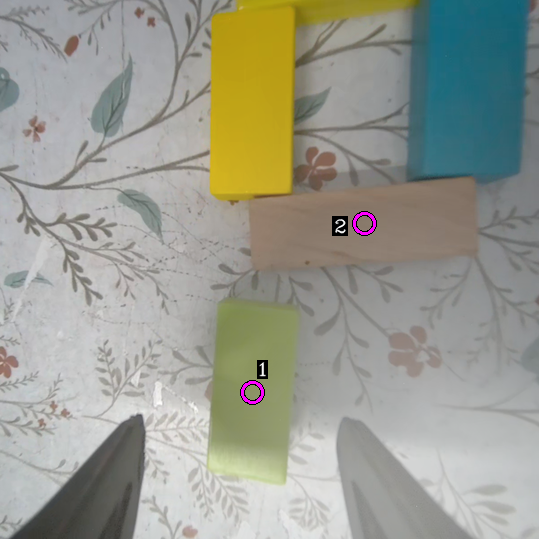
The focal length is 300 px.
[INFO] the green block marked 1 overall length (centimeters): 6.1
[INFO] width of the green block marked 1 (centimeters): 3.0
